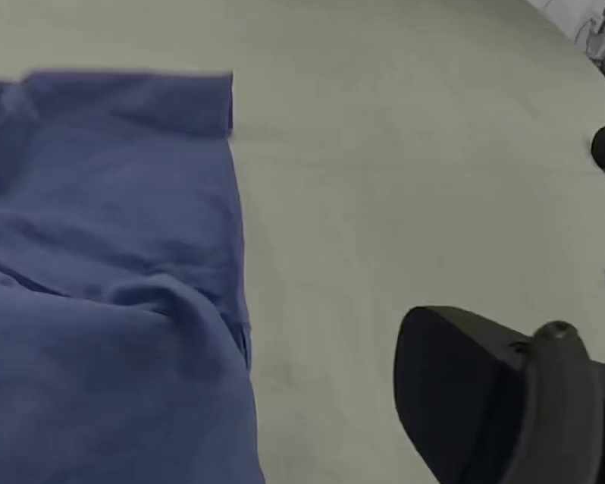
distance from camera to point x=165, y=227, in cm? Around 20.8 cm
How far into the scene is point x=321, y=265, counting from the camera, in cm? Around 24.6 cm
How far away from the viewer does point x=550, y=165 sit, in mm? Around 389 mm
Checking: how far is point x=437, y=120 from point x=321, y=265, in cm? Around 19.5 cm
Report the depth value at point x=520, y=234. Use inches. Around 12.5 in
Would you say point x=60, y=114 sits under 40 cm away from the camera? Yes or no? Yes
